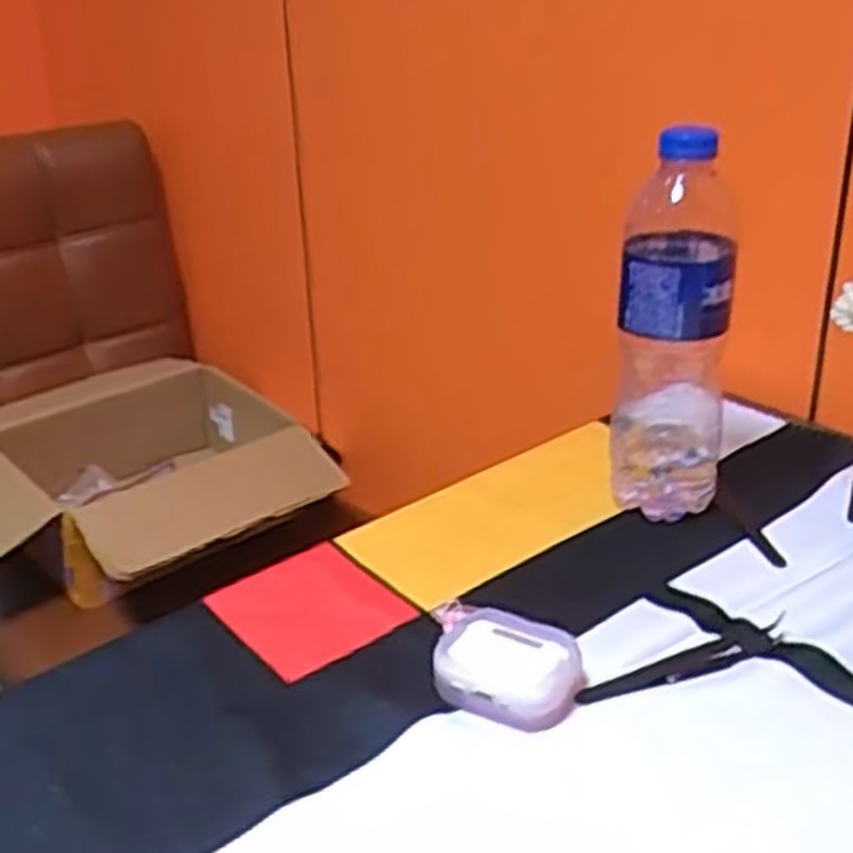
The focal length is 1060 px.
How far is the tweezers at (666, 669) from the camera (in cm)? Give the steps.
Edge pixels: (576, 702), (778, 624)
True size across the view ≈ 10.5 cm
Apparent size = √((778 - 576)² + (702 - 624)²) = 217 px
Distance from the camera = focal length × true size / apparent size = 1060 × 10.5 / 217 = 51.3 cm
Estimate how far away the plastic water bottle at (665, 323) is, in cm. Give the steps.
Edge pixels: (690, 125), (657, 520)
True size across the view ≈ 22.9 cm
Apparent size = √((690 - 657)² + (520 - 125)²) = 396 px
Distance from the camera = focal length × true size / apparent size = 1060 × 22.9 / 396 = 61.3 cm
